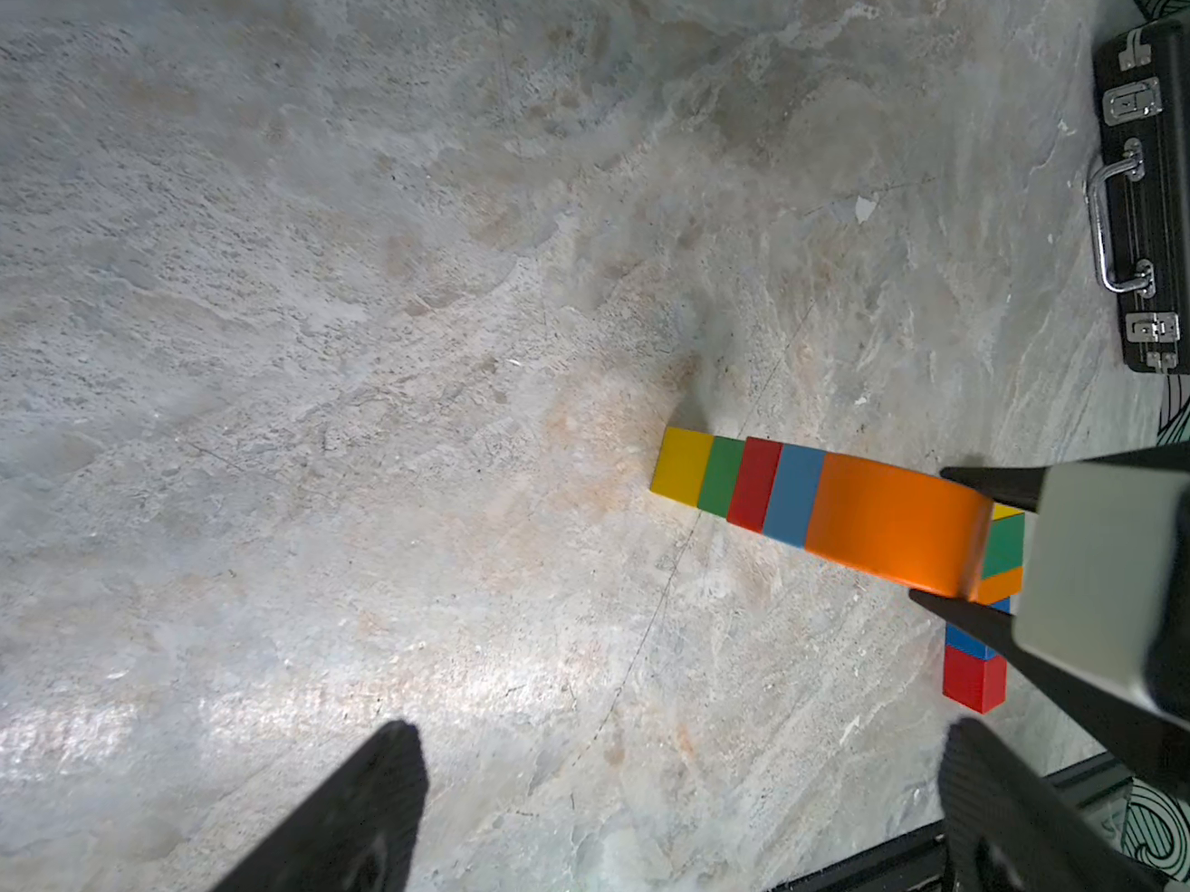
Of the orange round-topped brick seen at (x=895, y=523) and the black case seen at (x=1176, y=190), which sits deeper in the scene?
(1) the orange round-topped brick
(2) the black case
2
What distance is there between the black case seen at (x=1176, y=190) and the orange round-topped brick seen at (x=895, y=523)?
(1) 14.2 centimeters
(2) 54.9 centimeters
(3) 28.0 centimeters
2
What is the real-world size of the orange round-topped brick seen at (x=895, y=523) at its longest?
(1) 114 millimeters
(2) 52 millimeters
2
